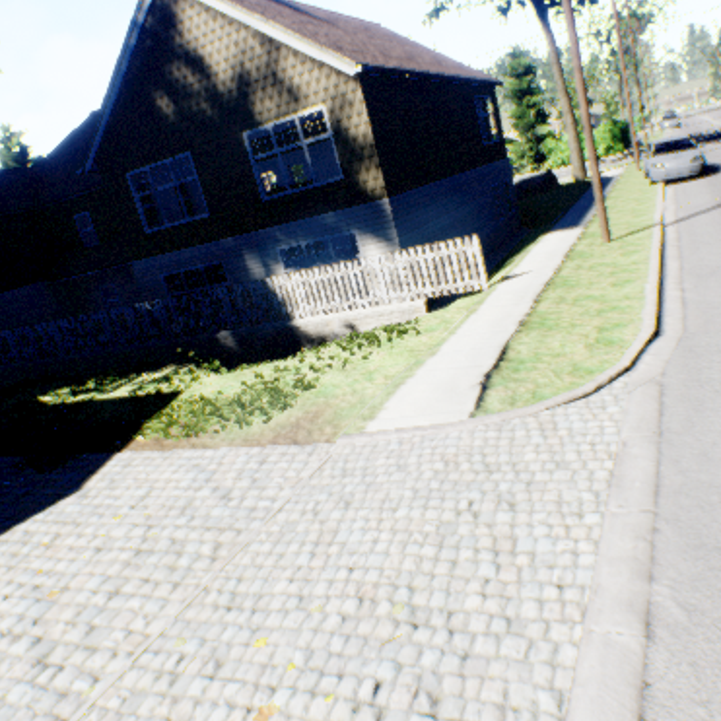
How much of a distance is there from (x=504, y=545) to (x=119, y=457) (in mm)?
6718

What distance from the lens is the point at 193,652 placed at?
4810 mm

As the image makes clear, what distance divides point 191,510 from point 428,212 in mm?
14511

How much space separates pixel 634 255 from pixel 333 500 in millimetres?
9965

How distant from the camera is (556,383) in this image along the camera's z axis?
25.3 feet

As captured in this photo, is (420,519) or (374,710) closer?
(374,710)

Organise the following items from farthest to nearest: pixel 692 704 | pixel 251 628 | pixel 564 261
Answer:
pixel 564 261 > pixel 251 628 > pixel 692 704

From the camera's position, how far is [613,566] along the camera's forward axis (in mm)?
4482

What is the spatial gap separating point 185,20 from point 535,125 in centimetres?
4171

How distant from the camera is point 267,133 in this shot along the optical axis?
23.5m

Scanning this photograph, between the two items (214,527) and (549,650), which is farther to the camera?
(214,527)

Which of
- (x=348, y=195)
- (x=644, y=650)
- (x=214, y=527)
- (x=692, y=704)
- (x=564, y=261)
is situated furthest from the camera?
(x=348, y=195)

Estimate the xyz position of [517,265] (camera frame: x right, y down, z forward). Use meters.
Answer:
(3.99, -2.46, 15.73)

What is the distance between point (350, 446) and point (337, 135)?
462 inches

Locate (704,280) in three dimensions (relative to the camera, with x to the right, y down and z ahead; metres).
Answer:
(5.91, -1.40, 10.66)

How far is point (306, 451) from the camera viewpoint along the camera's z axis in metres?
7.98

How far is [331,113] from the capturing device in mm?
16768

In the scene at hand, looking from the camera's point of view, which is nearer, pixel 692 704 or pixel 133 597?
pixel 692 704

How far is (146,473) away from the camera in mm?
8723

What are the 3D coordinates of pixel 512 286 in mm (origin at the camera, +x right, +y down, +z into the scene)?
(3309, -1647, 13559)

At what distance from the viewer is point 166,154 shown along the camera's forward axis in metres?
19.6

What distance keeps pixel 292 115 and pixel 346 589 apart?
15191mm

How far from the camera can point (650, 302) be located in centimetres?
990
